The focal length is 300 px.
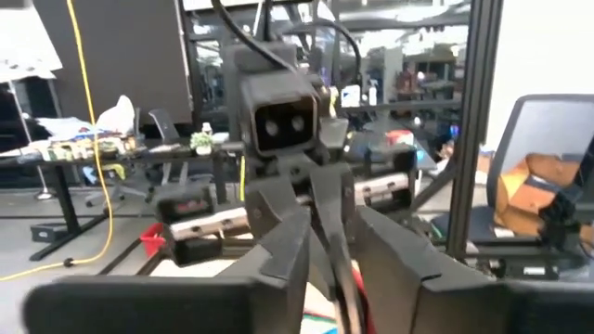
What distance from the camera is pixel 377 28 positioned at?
355.3cm

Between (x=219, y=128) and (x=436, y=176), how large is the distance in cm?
316.2

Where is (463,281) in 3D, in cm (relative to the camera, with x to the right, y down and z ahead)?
(3.1, 2.1, 5.6)

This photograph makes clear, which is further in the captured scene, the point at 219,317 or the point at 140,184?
the point at 140,184

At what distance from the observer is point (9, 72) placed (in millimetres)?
3454

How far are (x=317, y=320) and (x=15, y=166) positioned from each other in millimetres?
2666

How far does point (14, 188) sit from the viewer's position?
427.9 cm

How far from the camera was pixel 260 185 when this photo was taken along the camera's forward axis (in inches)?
7.31

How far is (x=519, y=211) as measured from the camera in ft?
4.182

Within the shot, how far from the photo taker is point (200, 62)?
10.897 feet

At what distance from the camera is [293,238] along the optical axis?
0.078 meters

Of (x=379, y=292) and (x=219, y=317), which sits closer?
(x=219, y=317)

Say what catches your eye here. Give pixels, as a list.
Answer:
- cord [354, 315]

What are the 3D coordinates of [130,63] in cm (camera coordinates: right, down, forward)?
(-182.0, -114.6, 319.8)

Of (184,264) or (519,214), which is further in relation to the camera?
(519,214)

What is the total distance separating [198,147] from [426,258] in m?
2.156

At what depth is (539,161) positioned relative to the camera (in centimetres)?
132.1

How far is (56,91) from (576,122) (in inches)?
180.71
